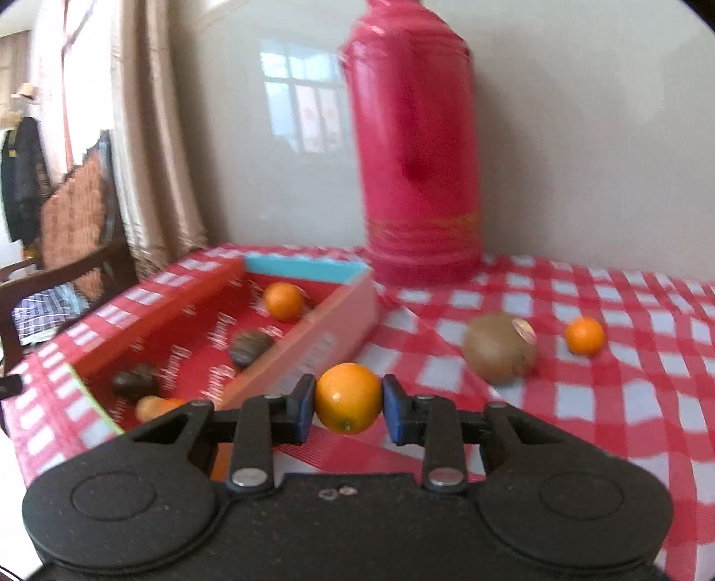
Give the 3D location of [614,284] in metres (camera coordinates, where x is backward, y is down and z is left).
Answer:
(-0.319, -0.024, -0.332)

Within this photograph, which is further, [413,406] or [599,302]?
[599,302]

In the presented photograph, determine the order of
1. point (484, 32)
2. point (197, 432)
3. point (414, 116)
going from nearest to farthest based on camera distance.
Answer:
point (197, 432) → point (414, 116) → point (484, 32)

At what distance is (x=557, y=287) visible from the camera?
1.109ft

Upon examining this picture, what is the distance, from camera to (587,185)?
0.350 m

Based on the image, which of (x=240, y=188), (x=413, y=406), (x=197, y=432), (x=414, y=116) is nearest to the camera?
(x=197, y=432)

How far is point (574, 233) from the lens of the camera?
15.28 inches

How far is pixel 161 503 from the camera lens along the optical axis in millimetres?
45

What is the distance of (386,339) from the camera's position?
0.303 meters

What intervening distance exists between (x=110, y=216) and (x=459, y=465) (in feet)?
3.274

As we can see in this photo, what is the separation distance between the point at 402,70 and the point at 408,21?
0.274 ft

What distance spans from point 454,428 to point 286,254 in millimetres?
515

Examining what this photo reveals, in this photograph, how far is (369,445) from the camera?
0.201 metres

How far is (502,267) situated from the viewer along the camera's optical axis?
40.6cm

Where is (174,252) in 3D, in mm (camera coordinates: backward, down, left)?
(-715, -124, 419)

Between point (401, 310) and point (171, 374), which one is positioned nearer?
point (171, 374)

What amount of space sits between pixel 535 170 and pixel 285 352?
407mm

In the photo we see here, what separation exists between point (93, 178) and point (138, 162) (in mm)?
342

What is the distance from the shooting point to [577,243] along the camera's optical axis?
39.2cm

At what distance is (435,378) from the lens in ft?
0.814

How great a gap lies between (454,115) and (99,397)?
443 mm

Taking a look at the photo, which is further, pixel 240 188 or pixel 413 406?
pixel 240 188

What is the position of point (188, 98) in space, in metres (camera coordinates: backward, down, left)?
(-0.621, -0.494, 0.386)
